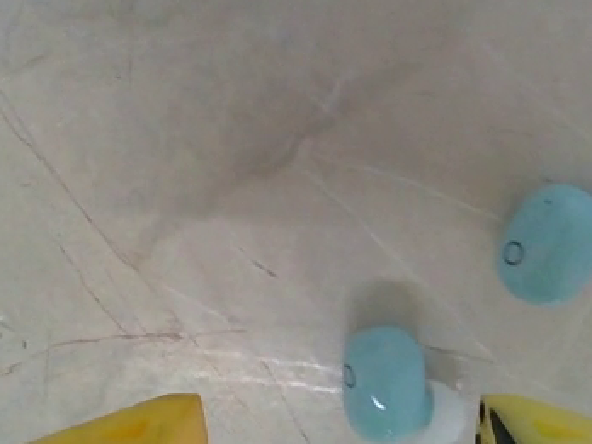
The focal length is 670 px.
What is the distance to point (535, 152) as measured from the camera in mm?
116

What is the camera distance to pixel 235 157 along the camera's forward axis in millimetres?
122

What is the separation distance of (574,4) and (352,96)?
40 millimetres

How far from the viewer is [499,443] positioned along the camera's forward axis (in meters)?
0.08

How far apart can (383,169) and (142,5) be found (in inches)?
2.01

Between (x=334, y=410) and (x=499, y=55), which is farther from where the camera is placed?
(x=334, y=410)

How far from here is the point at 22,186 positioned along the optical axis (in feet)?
0.42

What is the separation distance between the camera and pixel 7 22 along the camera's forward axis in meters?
0.12

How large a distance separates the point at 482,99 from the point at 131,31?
0.06m

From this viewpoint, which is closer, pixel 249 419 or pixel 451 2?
pixel 451 2

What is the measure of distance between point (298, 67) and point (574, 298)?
0.07 meters

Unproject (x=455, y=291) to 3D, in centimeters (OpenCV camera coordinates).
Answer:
(3.0, 1.3, 12.6)

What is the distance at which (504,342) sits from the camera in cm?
12.8

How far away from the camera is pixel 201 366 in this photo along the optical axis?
13.7cm

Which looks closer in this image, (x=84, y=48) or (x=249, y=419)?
(x=84, y=48)

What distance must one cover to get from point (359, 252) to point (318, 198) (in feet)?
0.04

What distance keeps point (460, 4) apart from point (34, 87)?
77 mm

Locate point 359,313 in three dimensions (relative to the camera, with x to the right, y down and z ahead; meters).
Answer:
(0.012, 0.018, 0.130)

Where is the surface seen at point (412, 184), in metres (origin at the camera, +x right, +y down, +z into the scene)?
(0.021, -0.007, 0.120)

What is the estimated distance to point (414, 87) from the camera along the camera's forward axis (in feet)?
0.38

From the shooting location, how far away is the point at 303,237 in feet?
0.41
